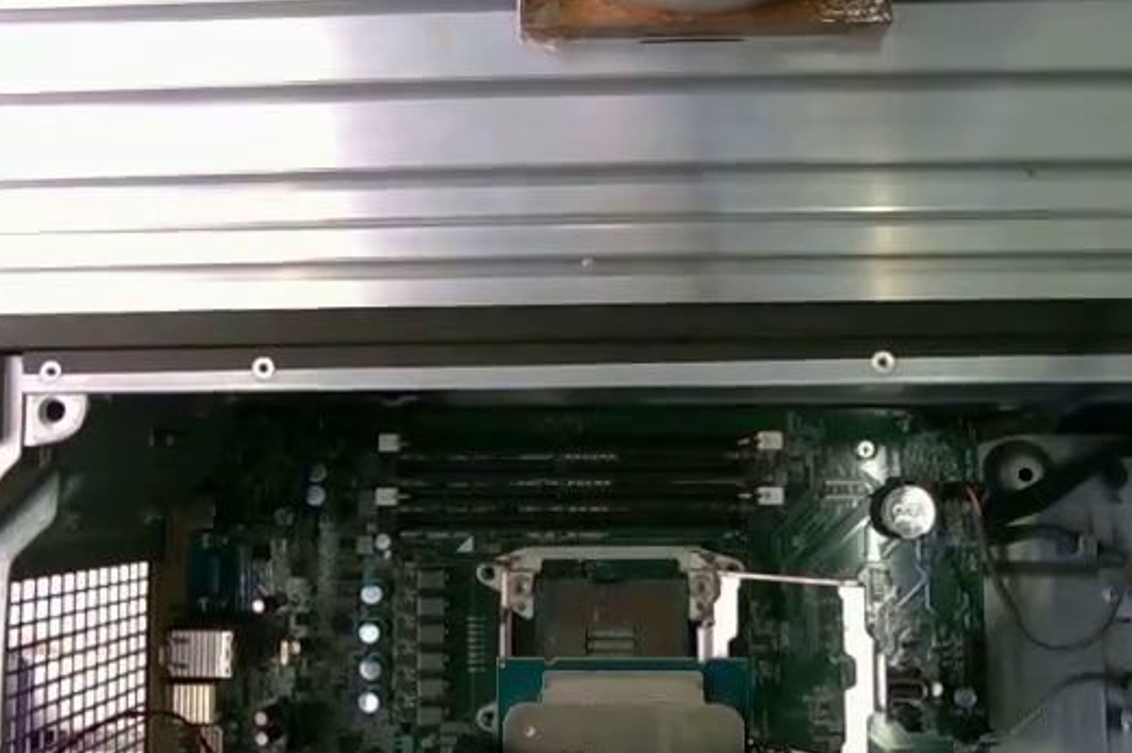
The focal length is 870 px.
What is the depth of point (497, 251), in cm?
37.1
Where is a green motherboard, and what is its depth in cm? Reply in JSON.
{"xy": [351, 536], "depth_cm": 33.9}
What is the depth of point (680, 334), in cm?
19.0
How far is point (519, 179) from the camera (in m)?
0.373
